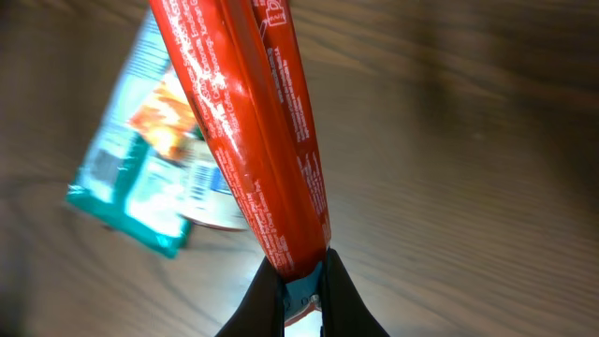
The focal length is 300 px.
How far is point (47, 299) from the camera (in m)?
0.316
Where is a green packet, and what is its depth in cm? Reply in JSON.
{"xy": [125, 187], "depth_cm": 28.8}
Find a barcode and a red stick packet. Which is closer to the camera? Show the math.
Barcode: at (107, 163), depth ≈ 29.5 cm
Red stick packet: at (212, 41), depth ≈ 5.9 cm
Depths: 5.9 < 29.5
Answer: red stick packet
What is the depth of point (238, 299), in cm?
27.0
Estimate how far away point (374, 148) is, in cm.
25.6
